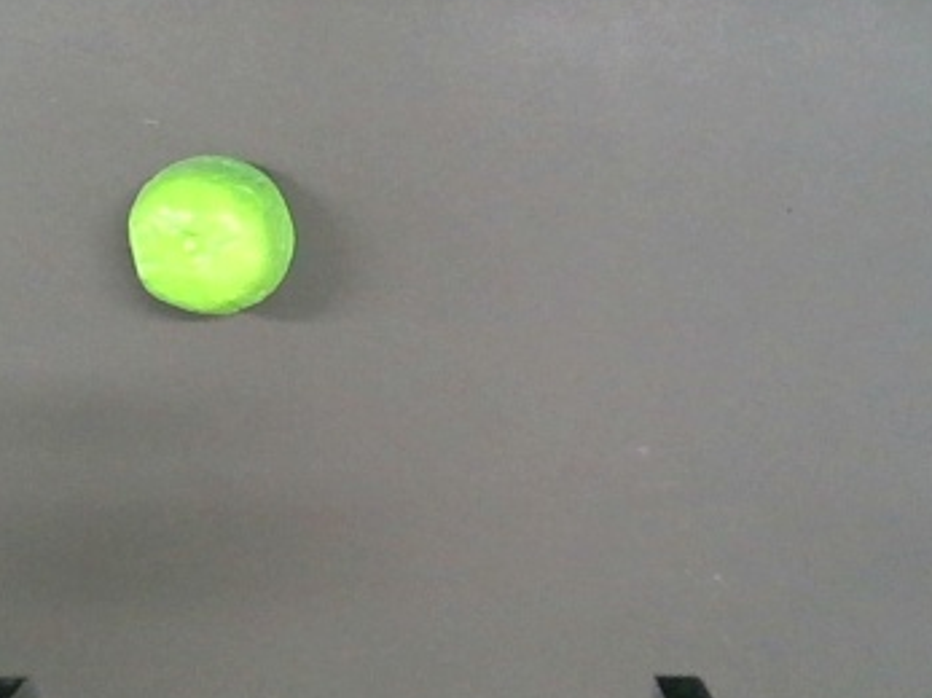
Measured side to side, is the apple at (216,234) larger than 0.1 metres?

no

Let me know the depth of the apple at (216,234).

Close to 470 millimetres.

